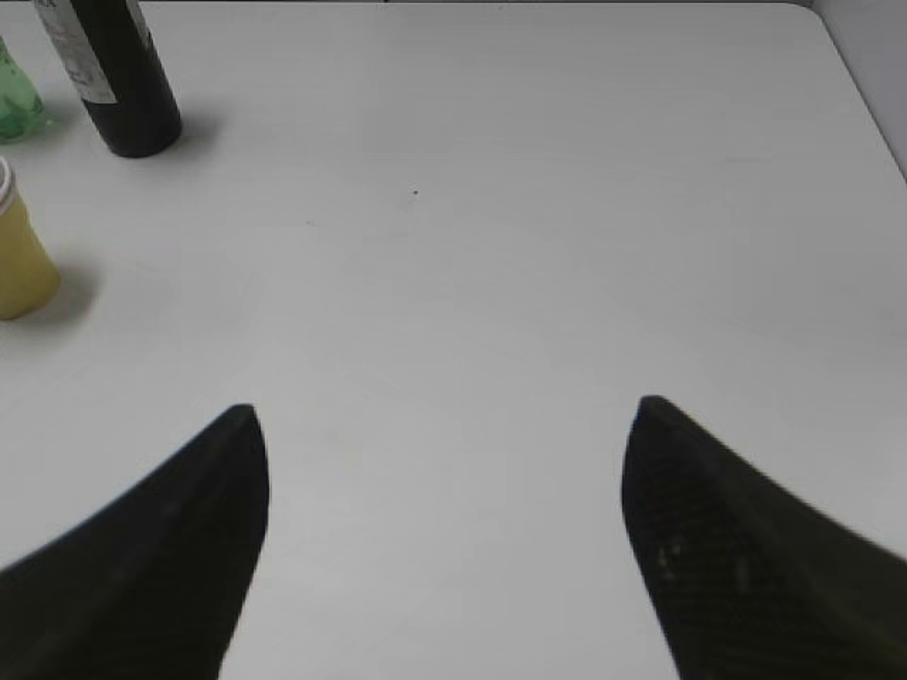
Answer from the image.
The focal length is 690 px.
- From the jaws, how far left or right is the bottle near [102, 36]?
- 212 millimetres left
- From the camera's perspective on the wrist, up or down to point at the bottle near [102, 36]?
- up
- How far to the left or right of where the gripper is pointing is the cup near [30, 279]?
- 243 millimetres left
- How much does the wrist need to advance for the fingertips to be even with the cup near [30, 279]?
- 294 millimetres
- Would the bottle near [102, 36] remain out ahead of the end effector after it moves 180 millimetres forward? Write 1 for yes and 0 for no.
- 1
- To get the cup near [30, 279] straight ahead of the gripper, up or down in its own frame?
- down
